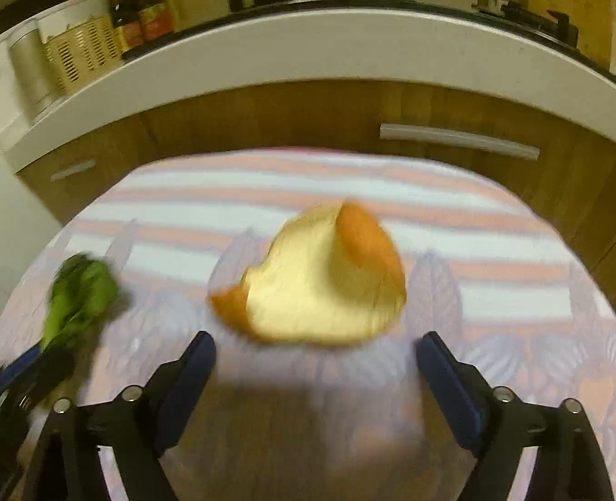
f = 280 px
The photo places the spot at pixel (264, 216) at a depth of 16 cm.
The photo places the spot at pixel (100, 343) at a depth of 13 cm.
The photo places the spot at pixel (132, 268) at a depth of 16 cm.
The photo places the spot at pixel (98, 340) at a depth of 13 cm.
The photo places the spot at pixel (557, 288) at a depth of 11 cm.
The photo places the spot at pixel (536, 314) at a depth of 11 cm.
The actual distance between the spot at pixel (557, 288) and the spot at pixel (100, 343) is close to 27 cm.
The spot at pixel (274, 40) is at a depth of 15 cm.
